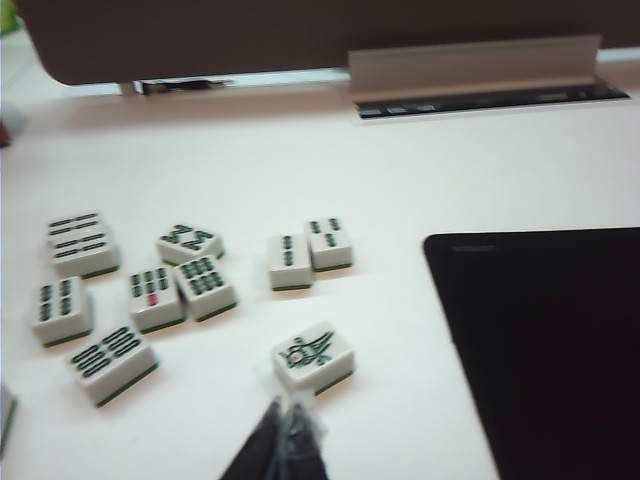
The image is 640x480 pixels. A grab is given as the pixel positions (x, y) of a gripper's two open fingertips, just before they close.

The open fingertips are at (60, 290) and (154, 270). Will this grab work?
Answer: No

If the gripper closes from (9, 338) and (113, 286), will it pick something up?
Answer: Yes

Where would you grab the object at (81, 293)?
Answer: [[22, 327], [106, 301]]

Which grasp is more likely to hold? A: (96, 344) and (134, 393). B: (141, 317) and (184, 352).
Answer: A

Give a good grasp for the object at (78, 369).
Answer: [[70, 401], [163, 348]]

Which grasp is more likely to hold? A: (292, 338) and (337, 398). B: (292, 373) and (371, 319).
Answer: A

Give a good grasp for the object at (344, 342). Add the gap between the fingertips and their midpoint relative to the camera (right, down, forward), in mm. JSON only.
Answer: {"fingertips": [[267, 396], [349, 335]], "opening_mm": 69, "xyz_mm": [-11, 80, 293]}

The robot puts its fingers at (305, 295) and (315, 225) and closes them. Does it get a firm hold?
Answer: Yes

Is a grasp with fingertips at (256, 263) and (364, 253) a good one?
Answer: Yes

